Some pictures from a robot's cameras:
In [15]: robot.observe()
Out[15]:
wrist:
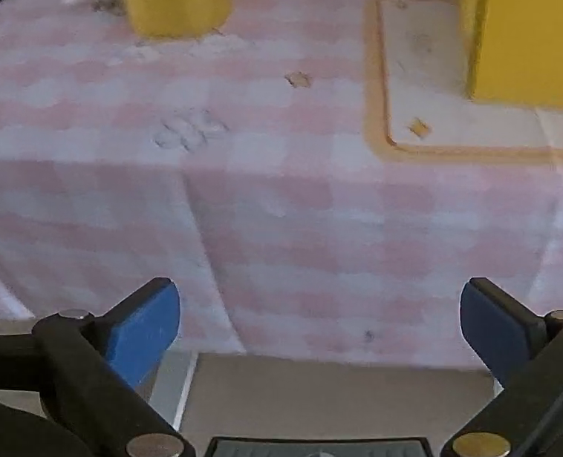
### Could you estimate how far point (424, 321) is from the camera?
about 0.352 m

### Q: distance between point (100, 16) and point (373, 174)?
about 0.289 m

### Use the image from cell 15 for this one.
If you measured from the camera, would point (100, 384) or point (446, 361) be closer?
point (100, 384)

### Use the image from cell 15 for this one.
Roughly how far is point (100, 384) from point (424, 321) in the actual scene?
about 0.305 m

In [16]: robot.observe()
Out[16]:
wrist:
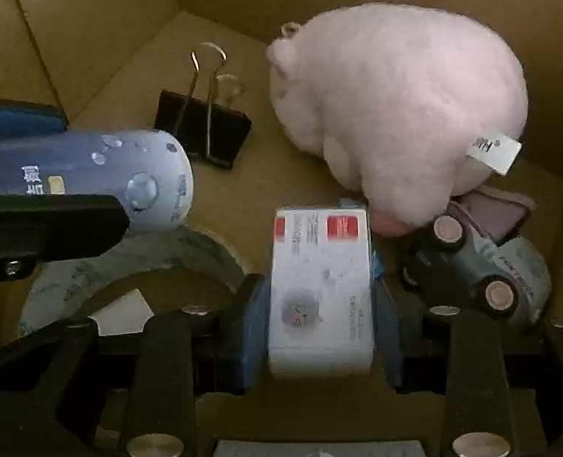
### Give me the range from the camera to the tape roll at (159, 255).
about 0.215 m

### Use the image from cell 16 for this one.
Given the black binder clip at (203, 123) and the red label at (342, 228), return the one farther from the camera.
the black binder clip

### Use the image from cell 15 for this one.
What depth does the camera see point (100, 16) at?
about 0.424 m

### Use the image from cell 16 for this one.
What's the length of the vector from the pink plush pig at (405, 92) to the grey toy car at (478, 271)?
about 0.066 m

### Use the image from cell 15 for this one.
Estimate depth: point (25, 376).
about 0.080 m

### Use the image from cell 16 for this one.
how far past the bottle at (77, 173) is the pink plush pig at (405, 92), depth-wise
about 0.032 m

